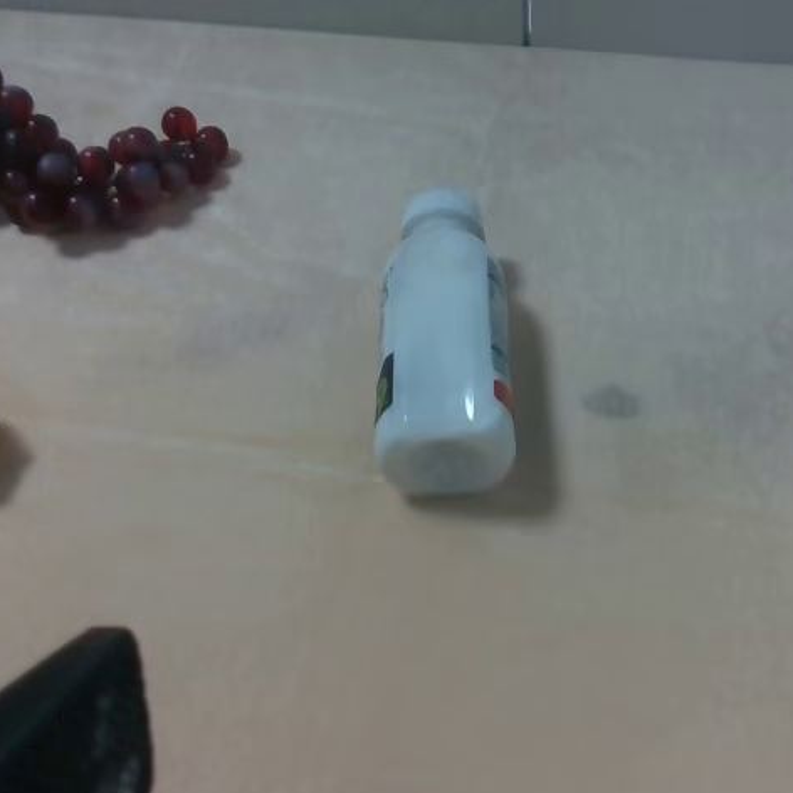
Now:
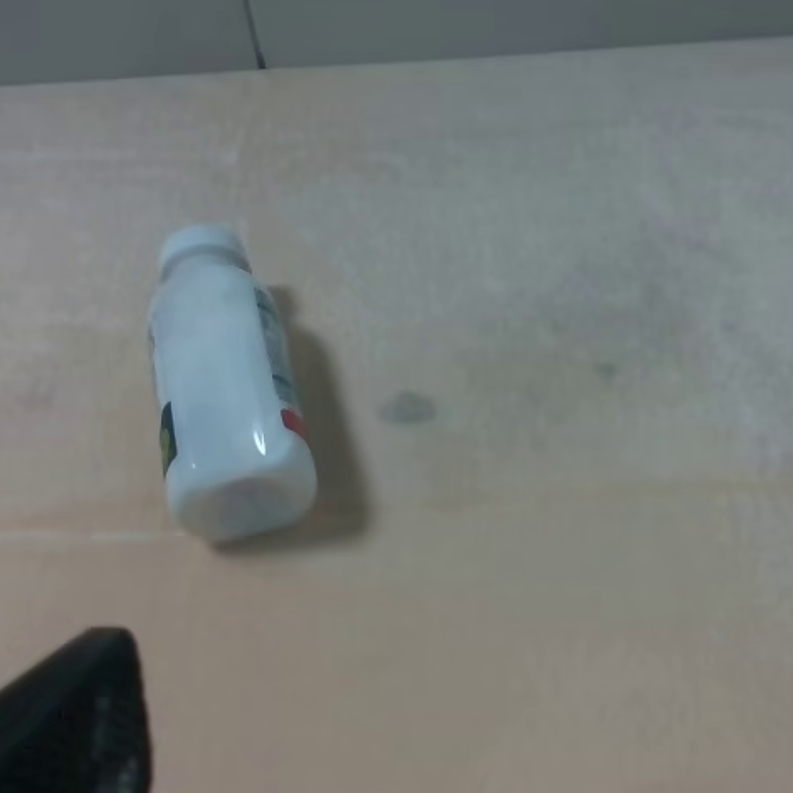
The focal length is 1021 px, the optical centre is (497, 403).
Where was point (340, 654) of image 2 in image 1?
[508, 627]
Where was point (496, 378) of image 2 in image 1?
[706, 389]
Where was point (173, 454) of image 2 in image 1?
[388, 403]
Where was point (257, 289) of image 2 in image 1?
[490, 260]
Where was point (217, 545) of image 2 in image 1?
[411, 497]
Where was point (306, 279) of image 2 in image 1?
[534, 258]
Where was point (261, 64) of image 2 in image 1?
[526, 42]
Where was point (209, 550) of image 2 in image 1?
[402, 500]
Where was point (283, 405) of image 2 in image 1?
[496, 376]
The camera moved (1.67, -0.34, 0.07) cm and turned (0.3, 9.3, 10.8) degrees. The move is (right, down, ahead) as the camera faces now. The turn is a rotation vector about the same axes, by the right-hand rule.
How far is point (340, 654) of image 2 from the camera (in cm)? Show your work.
Match in image 1: (508, 627)
Lens distortion: small
Without the rotation = (508, 627) rotated by (-0.3, -9.3, -10.8) degrees = (385, 644)
Parallax in x = 385 - 340 = 45 px
Pixels from centre = 385 - 497 = -112 px
Depth = (focal length * move right - pixels from centre * move ahead) / parallax = (1021 * 1.67 - (-112) * 0.07) / 45 = (1705.07 - (-7.84)) / 45 = 1712.91 / 45 = 38.1 cm
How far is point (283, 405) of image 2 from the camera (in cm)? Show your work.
Match in image 1: (496, 376)
Lens distortion: small
Without the rotation = (496, 376) rotated by (-0.3, -9.3, -10.8) degrees = (325, 397)
Parallax in x = 325 - 283 = 42 px
Pixels from centre = 325 - 497 = -172 px
Depth = (focal length * move right - pixels from centre * move ahead) / parallax = (1021 * 1.67 - (-172) * 0.07) / 42 = (1705.07 - (-12.04)) / 42 = 1717.11 / 42 = 40.9 cm
